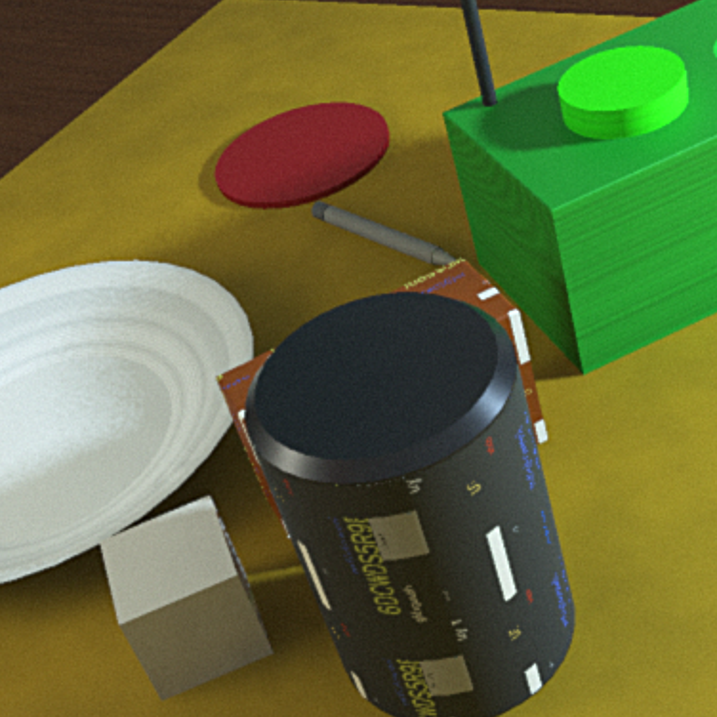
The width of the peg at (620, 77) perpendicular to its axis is 4.5 cm.
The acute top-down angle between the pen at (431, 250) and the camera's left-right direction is 47 deg.
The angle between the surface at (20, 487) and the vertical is 90 deg.
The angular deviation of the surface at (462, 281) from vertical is 90 deg.
